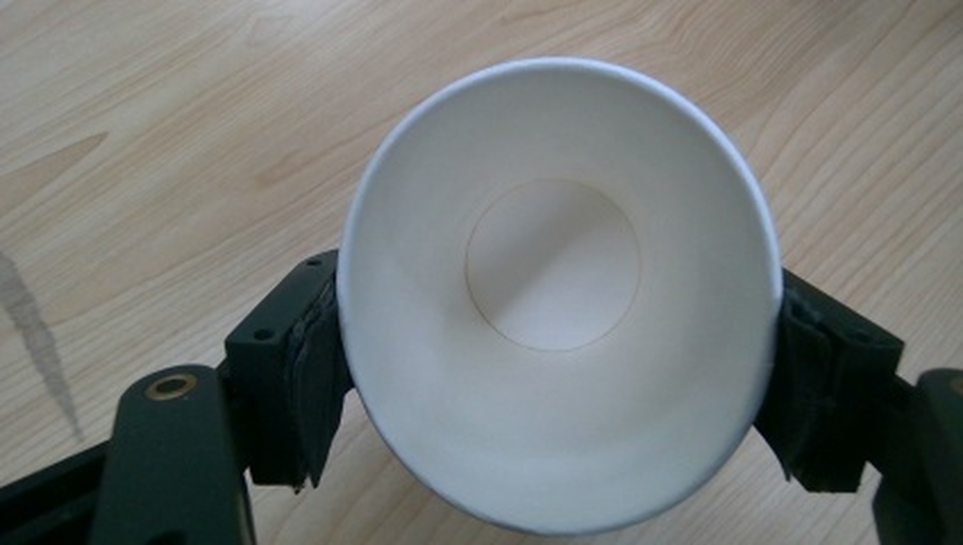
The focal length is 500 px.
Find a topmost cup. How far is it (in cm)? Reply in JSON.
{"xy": [559, 273], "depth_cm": 11.5}
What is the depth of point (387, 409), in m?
0.084
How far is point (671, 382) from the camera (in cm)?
9.2
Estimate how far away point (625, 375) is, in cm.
9.8
